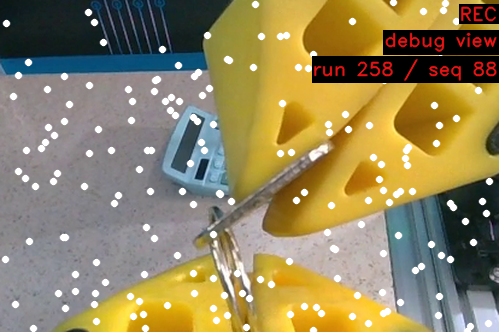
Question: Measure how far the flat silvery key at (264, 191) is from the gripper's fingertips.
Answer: 3.2 centimetres

